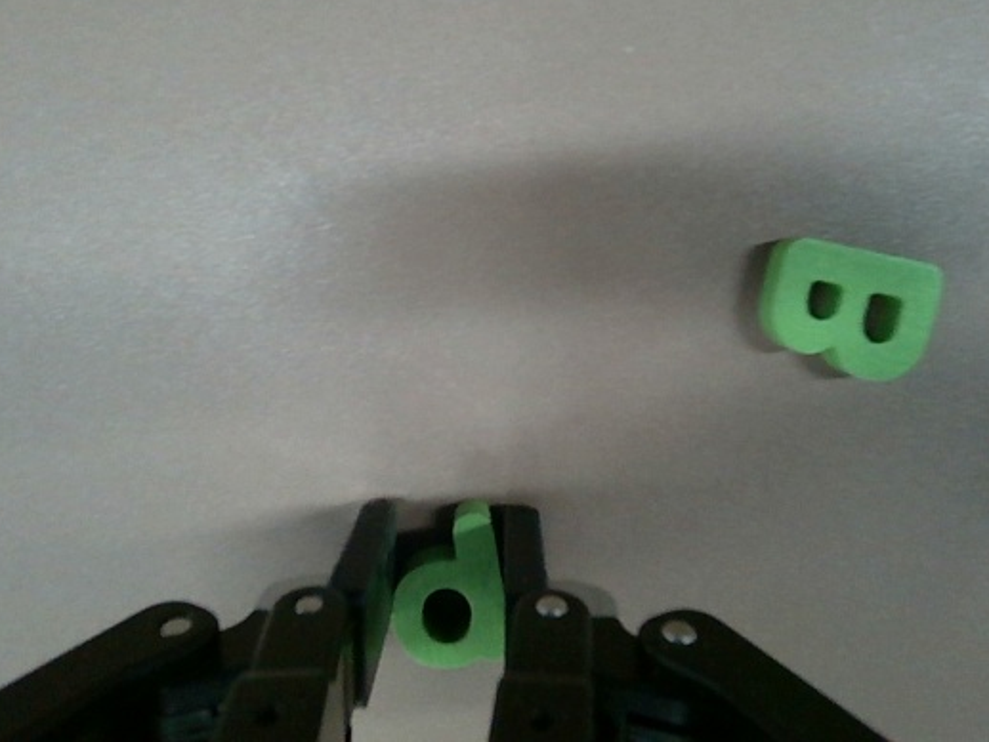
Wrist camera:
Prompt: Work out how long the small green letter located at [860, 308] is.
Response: approx. 3.3 cm

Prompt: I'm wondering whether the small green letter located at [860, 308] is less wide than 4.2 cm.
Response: yes

